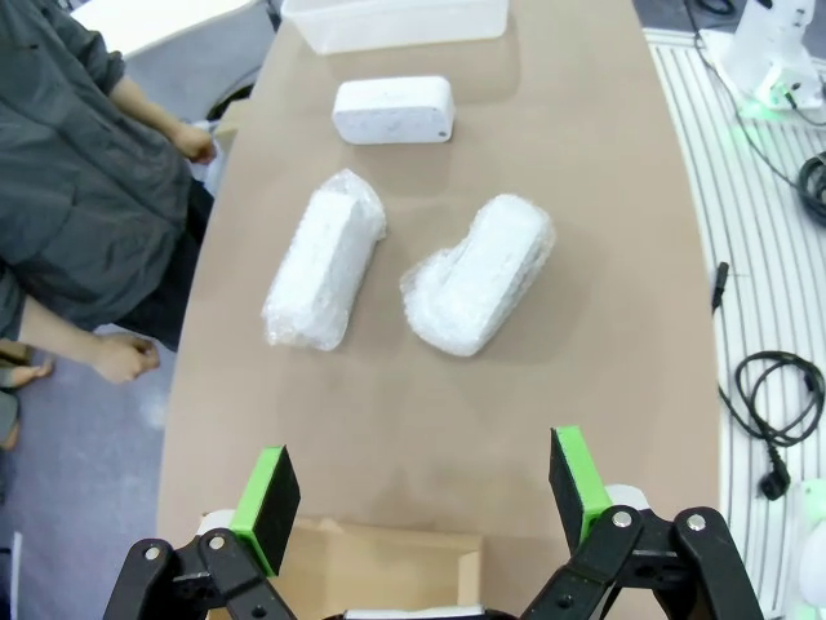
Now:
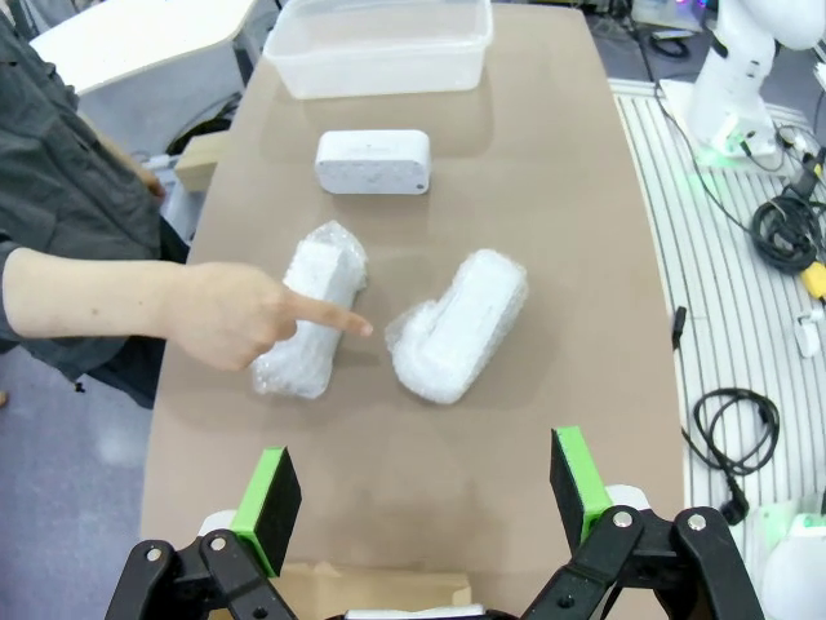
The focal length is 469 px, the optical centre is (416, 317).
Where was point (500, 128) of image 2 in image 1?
[527, 74]
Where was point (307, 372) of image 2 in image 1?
[320, 324]
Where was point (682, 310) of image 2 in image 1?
[724, 266]
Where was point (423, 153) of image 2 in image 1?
[444, 99]
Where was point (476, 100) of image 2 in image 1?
[503, 47]
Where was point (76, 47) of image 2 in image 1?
[105, 22]
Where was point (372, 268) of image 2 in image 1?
[393, 217]
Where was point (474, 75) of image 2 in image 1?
[500, 22]
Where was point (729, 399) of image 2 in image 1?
[773, 363]
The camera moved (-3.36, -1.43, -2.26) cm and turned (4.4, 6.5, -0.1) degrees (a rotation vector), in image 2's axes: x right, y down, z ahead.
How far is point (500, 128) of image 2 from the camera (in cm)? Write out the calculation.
Match in image 1: (527, 74)
Lens distortion: too large to triangulate
Depth by eye ≈ 61.0 cm
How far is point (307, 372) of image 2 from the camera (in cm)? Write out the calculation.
Match in image 1: (320, 324)
Lens distortion: small
Corrected for the turn = (320, 324) rotated by (-4.4, -6.5, 0.1) degrees = (262, 361)
Shift in x = 262 − 307 = -45 px
Pixels from centre = 262 − 416 = -154 px
Depth = (focal length × move right − pixels from centre × move ahead) ÷ shift = (469 × (-3.36) − (-154) × (-2.26)) ÷ (-45) = (-1575.84 − 348.04) ÷ (-45) = -1923.88 ÷ (-45) = 42.8 cm
